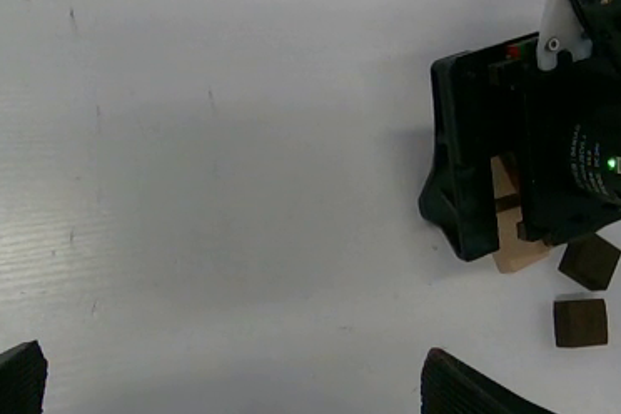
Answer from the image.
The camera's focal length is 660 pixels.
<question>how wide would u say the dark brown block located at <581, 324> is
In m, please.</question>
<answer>About 0.033m.</answer>
